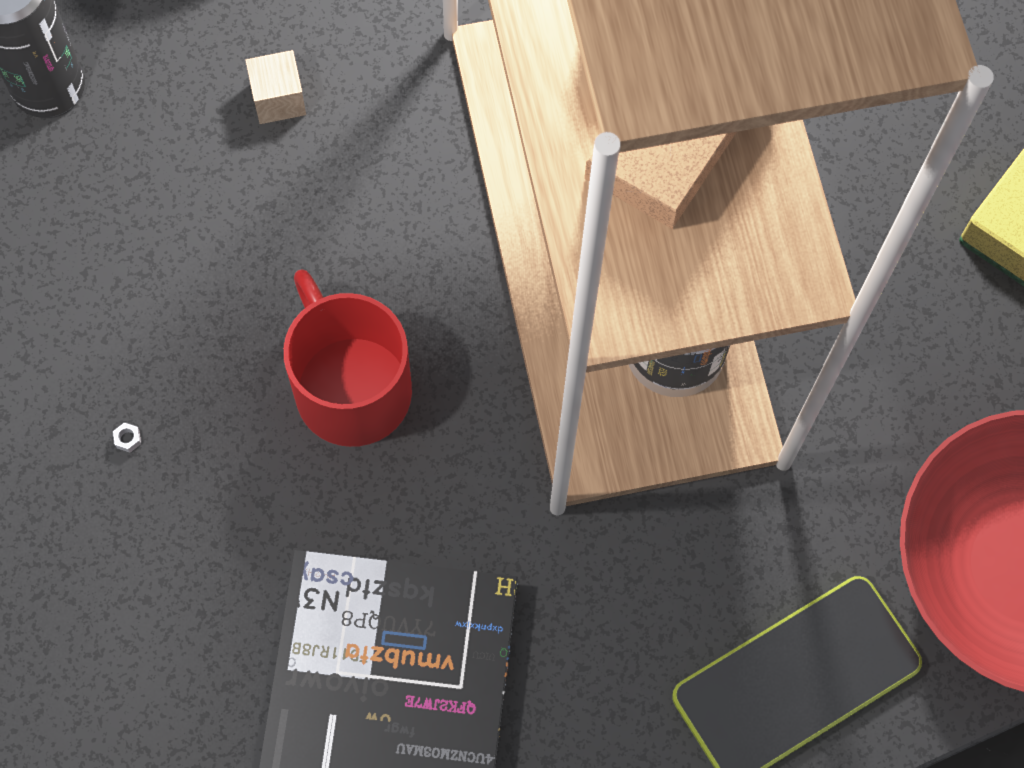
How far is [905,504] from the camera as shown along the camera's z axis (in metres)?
1.170

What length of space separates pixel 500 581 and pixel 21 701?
312 millimetres

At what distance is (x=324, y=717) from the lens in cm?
114.0

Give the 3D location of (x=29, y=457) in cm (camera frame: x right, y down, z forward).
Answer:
(-31.9, 4.9, 121.9)

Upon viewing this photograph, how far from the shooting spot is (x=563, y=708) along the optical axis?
116.7 cm

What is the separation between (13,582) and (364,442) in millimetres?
243

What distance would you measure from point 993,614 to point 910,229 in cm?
41.0

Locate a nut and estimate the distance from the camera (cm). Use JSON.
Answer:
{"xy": [123, 430], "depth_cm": 122.0}

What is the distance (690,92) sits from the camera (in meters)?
0.735

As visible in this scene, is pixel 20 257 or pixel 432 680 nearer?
pixel 432 680

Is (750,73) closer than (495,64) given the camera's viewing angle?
Yes

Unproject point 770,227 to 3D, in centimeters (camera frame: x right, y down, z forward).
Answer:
(14.0, -8.4, 99.4)

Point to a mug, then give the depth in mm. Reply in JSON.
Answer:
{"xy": [347, 366], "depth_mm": 1240}

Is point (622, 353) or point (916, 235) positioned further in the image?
point (916, 235)

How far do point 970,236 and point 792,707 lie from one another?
1.149 ft

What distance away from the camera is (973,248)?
1275mm

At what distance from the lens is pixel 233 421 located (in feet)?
4.034

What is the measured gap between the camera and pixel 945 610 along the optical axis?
117.7 centimetres

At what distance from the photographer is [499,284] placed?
4.155ft
